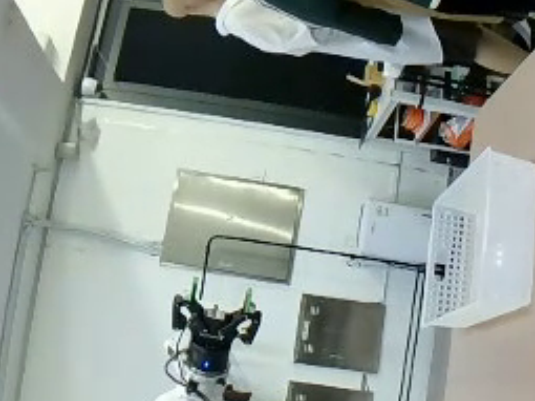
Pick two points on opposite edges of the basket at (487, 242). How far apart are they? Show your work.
True span ~ 24.4 cm
Opposite edges: (476, 324), (490, 150)
Span in pixels = sqrt((490 - 476)**2 + (324 - 150)**2) = 175 px
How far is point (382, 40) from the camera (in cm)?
235.4
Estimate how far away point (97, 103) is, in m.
4.25
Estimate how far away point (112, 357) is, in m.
4.08
